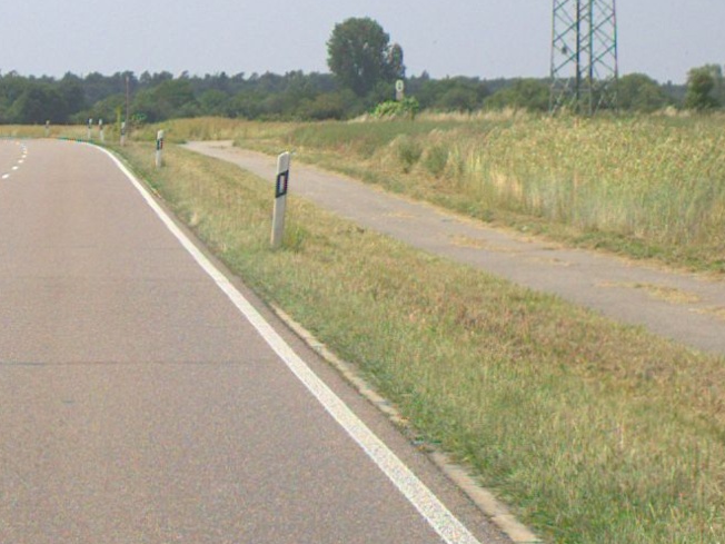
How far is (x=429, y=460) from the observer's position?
55.4ft

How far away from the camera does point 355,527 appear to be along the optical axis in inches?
556

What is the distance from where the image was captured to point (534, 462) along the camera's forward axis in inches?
643

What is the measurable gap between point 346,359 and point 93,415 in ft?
15.6

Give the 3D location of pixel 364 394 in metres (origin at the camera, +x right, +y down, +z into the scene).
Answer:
(0.01, 0.66, 20.82)

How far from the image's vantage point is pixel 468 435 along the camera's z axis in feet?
60.1

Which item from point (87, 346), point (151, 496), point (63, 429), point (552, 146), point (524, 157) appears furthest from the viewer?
point (524, 157)

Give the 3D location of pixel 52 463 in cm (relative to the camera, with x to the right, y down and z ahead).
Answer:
(-134, 82, 1642)

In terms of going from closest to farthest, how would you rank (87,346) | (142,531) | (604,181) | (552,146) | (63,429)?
(142,531), (63,429), (87,346), (604,181), (552,146)

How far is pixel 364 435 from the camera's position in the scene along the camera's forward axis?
18115 millimetres

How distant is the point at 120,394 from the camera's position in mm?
20305

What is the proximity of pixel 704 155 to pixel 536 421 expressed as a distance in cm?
3803

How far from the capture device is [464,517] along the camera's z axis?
14.5 m

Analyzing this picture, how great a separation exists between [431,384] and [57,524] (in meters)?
7.26

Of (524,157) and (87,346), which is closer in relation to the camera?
(87,346)

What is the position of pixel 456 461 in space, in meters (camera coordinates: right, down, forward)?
(0.41, 0.83, 16.96)

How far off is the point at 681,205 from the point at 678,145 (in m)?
5.08

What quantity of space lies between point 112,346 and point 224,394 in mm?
4395

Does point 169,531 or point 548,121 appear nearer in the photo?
point 169,531

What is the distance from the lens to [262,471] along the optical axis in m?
16.3

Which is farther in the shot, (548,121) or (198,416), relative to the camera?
(548,121)

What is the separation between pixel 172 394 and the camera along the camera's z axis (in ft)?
66.7

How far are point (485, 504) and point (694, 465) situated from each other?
112 centimetres
